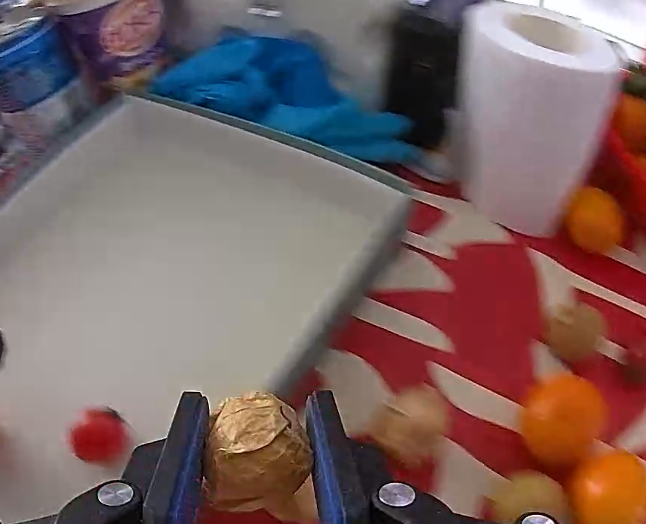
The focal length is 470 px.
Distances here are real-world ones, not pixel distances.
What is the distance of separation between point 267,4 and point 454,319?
0.202m

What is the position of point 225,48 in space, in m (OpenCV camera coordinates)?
(-0.057, -0.134, 0.266)

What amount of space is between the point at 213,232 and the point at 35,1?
0.797 feet

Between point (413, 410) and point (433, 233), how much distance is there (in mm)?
109

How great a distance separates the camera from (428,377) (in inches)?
7.60

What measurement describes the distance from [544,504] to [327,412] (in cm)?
9.9

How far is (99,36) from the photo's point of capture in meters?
0.248

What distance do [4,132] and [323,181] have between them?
264mm

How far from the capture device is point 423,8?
0.226 metres

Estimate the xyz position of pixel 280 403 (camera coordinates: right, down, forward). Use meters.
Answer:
(-0.010, 0.033, 0.106)

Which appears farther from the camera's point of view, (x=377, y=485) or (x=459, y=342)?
(x=459, y=342)

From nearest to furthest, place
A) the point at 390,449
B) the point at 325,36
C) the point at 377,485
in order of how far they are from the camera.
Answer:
the point at 377,485 → the point at 390,449 → the point at 325,36

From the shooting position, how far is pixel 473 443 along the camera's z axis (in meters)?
0.173

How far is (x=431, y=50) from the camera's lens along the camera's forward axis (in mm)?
228

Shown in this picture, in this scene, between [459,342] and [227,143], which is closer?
[459,342]

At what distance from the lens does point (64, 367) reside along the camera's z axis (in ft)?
0.645

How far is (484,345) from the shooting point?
201 mm

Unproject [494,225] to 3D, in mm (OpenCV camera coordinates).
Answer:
(94, -20, 243)

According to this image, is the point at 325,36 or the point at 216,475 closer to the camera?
the point at 216,475

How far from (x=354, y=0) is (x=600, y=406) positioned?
22.4 cm

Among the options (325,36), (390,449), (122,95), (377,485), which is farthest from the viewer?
(122,95)

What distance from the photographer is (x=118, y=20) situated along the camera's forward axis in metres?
0.244

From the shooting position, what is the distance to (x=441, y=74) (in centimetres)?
23.3
